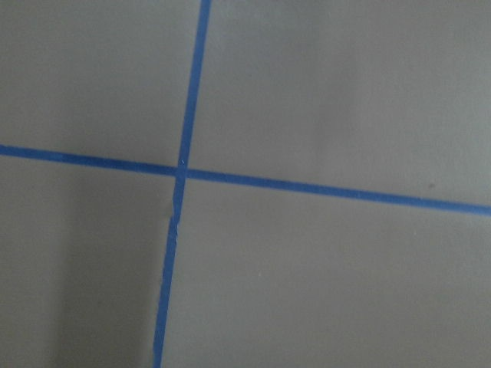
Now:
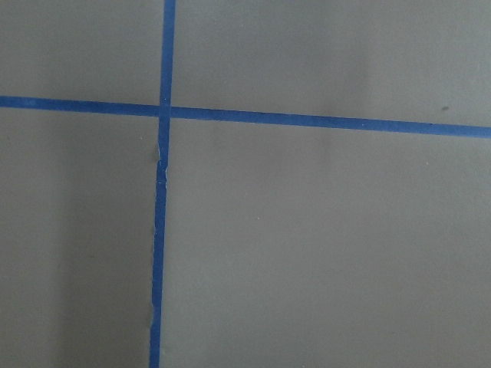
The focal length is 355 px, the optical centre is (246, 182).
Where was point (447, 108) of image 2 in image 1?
[434, 185]
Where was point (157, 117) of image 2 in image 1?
[174, 177]
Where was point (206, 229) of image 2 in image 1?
[211, 283]
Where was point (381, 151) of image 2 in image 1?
[374, 220]
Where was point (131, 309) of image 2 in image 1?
[133, 356]
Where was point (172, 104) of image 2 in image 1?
[189, 167]
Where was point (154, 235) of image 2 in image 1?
[161, 286]
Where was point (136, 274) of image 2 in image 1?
[140, 322]
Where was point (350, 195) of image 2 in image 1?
[345, 258]
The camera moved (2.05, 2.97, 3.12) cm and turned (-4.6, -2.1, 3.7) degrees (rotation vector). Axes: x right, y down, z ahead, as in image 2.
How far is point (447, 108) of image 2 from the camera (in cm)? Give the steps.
In image 1: (434, 185)
Lens distortion: small
Without the rotation = (434, 185) rotated by (4.6, 2.1, -3.7) degrees = (451, 143)
Shift in y = 143 − 108 = 35 px
Pixels from centre = 143 − 182 = -39 px
Depth = (focal length × move down − pixels from centre × move ahead) / shift = (355 × 2.97 − (-39) × 3.12) / 35 = (1054.35 − (-121.68)) / 35 = 1176.03 / 35 = 33.6 cm
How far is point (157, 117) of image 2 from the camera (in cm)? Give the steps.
In image 1: (174, 177)
Lens distortion: small
Without the rotation = (174, 177) rotated by (4.6, 2.1, -3.7) degrees = (186, 153)
Shift in y = 153 − 117 = 36 px
Pixels from centre = 153 − 182 = -29 px
Depth = (focal length × move down − pixels from centre × move ahead) / shift = (355 × 2.97 − (-29) × 3.12) / 36 = (1054.35 − (-90.48)) / 36 = 1144.83 / 36 = 31.8 cm
